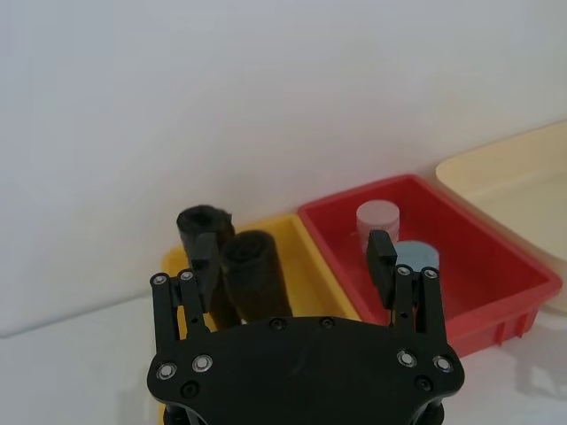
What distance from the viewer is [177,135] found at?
38.0 cm

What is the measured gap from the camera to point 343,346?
0.350 feet

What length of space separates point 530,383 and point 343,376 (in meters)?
0.333

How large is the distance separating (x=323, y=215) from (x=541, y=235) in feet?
0.998

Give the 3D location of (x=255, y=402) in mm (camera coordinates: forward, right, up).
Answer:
(92, -7, -50)

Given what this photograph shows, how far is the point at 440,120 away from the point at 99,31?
430 mm

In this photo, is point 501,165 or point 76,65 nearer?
point 76,65

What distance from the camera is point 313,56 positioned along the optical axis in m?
0.391

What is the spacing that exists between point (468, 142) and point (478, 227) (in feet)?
0.615

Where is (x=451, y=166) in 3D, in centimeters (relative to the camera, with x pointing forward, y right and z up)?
(52.1, 25.3, 7.2)

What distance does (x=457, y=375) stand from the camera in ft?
0.322

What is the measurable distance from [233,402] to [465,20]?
19.76 inches

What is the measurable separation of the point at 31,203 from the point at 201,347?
34.7cm

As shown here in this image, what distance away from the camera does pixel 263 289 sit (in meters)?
0.269

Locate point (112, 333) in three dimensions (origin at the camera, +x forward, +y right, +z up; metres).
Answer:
(0.440, -0.217, -0.152)

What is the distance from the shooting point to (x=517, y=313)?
0.302 meters

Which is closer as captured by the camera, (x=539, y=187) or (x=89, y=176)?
(x=89, y=176)

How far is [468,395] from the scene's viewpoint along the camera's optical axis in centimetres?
32.2

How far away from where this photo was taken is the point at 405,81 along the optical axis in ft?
1.450

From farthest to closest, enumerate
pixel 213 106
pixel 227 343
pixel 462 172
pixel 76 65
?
pixel 462 172 > pixel 213 106 > pixel 76 65 > pixel 227 343

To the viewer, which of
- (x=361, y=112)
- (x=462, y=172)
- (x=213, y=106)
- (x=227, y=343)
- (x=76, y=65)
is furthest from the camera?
(x=462, y=172)

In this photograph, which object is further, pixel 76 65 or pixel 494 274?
pixel 494 274

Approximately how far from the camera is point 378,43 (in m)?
0.407
